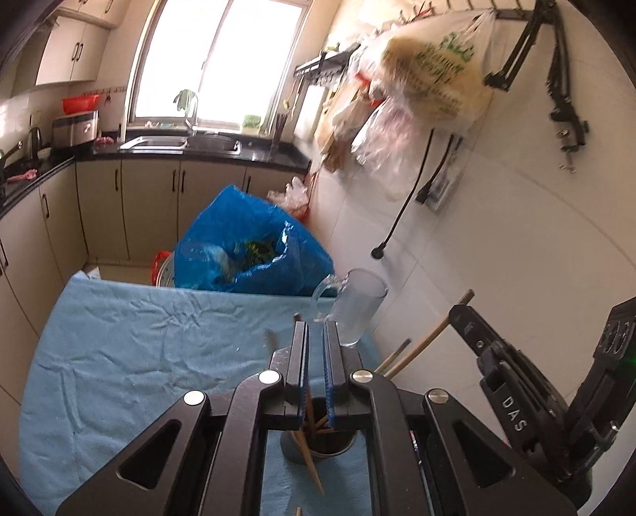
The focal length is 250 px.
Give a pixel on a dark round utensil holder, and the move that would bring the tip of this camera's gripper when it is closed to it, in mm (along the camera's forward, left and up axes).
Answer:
(318, 441), offset (118, -3, -185)

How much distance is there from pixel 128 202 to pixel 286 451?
1453 mm

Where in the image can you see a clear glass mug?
(354, 314)

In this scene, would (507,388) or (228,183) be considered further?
(228,183)

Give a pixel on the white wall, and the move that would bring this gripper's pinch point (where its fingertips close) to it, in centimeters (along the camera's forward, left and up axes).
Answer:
[497, 278], offset (22.5, -33.0, 1.2)

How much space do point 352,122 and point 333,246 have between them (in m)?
0.482

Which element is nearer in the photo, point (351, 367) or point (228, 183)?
point (351, 367)

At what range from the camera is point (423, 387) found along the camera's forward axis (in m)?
0.486

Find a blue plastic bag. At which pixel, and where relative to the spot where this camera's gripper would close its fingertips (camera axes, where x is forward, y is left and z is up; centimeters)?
[247, 246], offset (62.7, 22.0, 9.6)

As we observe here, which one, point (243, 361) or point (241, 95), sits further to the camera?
point (241, 95)

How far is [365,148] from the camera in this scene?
1.764 feet

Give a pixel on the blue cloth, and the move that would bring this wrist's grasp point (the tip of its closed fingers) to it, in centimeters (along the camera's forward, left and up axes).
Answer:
(139, 357), offset (17.9, 29.5, -12.0)

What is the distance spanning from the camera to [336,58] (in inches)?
31.72

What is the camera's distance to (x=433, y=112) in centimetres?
35.8

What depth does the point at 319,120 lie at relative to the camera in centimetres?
119.1

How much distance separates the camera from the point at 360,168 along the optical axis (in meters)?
0.807

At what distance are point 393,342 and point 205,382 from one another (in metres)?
0.476

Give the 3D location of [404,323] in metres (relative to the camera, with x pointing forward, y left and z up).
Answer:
(0.578, -0.224, -0.145)

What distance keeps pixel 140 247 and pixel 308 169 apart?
1.152 meters

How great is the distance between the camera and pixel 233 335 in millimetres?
422

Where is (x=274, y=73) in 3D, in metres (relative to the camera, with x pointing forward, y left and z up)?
(1.366, 0.306, 1.417)

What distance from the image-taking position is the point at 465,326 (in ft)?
0.469
